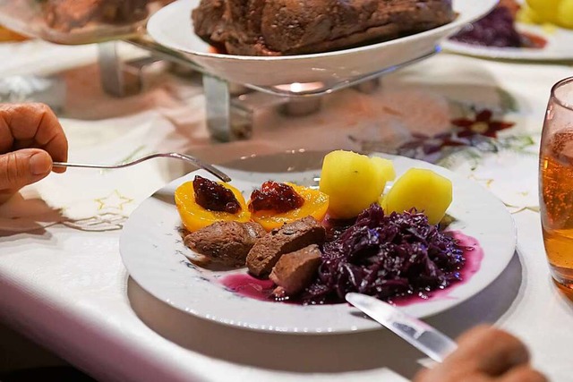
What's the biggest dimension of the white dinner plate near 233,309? Approximately 10.1 in.
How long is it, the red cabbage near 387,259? Probably 4.1 in.
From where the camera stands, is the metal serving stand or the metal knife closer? The metal knife sits closer.
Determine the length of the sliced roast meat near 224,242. It comes to about 2.1 in.
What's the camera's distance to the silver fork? The camera is 36.5 in from the silver fork.
